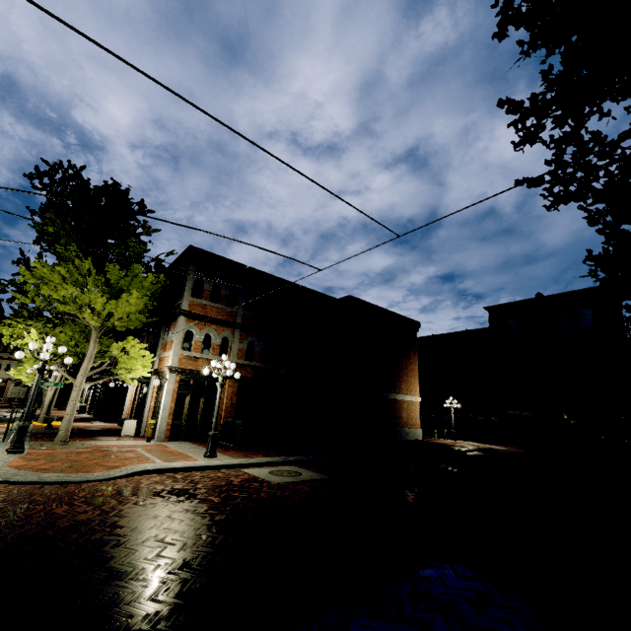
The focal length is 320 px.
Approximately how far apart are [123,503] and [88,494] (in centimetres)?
110

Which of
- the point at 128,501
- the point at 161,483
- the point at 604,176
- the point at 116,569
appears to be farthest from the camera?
the point at 161,483

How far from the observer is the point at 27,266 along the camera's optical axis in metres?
22.0

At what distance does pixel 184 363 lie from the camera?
15633 mm

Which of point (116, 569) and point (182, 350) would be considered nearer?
point (116, 569)

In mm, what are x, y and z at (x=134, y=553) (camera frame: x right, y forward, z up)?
(-2462, 4293, -3240)

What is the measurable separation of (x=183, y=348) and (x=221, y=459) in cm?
687

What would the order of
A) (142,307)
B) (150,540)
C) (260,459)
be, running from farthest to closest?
1. (142,307)
2. (260,459)
3. (150,540)

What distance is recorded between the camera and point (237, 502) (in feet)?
22.4

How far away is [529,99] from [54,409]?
46.2 meters

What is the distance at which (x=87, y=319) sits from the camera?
12.3 m

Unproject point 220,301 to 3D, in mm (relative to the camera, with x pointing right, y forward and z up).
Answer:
(-5258, 17438, 790)

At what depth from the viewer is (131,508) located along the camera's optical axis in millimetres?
6039

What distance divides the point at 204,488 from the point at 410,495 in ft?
17.5

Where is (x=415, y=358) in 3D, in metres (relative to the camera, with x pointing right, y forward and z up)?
(9.15, 28.86, -3.92)

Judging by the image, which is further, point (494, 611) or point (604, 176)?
point (604, 176)

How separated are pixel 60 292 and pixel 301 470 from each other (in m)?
11.5

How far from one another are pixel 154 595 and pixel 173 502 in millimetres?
3469

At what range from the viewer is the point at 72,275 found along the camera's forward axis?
11.5 meters

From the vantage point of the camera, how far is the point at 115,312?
12.9 m

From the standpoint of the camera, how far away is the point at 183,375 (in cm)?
1550

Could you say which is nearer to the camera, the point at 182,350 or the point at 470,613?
the point at 470,613

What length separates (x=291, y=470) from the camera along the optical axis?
10500 millimetres
